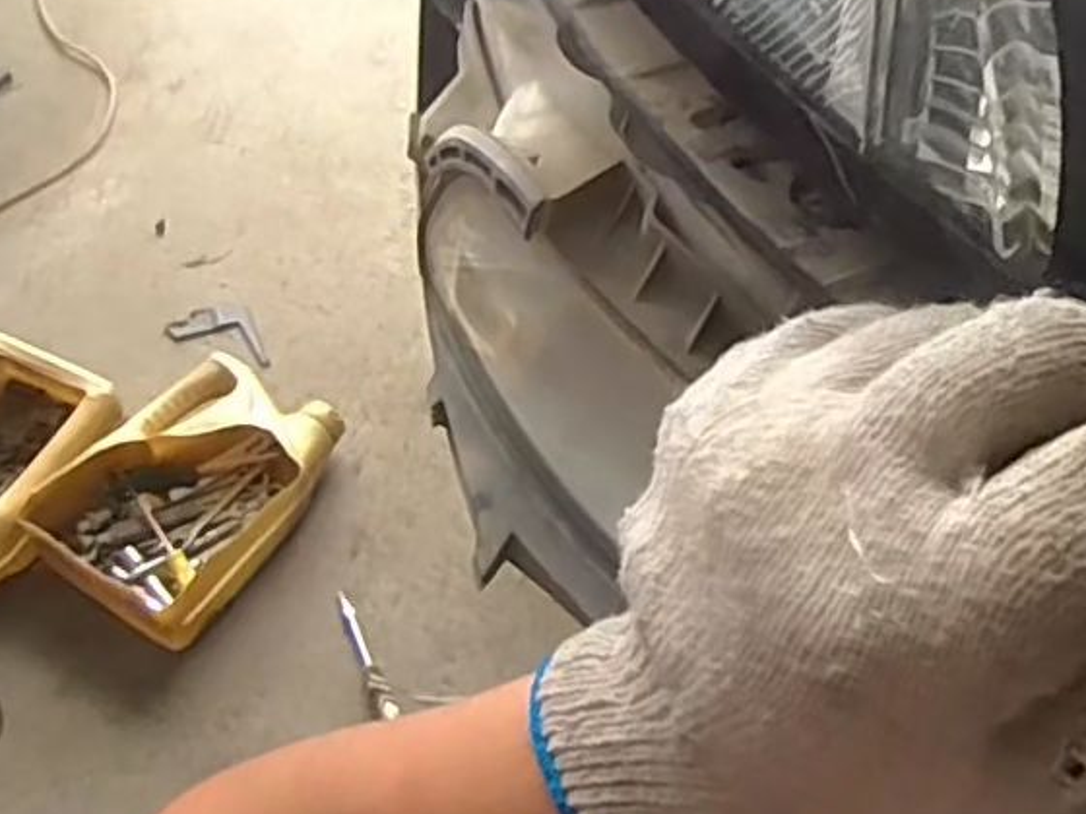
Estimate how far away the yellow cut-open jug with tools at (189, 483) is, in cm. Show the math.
Edges: (322, 400), (125, 623)
True size ~ 31.5 cm
Apparent size = sqrt((322 - 125)**2 + (623 - 400)**2) = 298 px
Focal length ~ 1090 px
Depth = focal length * true size / apparent size = 1090 * 31.5 / 298 = 115.2 cm
